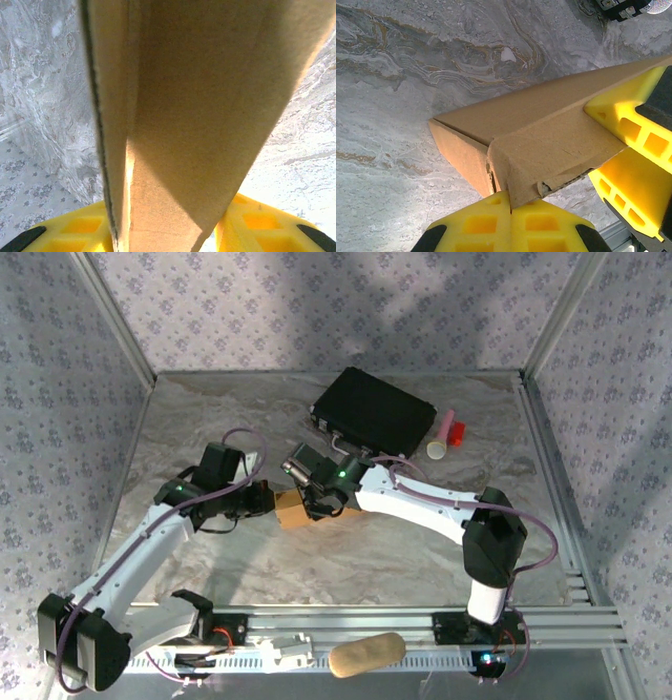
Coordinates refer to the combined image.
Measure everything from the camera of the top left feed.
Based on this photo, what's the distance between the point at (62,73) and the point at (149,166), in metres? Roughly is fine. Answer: 0.30 m.
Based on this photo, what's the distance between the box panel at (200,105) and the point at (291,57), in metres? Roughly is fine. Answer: 0.02 m.
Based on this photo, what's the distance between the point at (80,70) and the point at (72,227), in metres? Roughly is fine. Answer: 0.26 m.
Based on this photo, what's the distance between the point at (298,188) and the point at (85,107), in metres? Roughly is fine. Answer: 0.30 m.
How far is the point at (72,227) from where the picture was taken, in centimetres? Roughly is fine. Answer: 7 cm.
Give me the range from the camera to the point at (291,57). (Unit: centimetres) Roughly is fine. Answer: 5 cm.
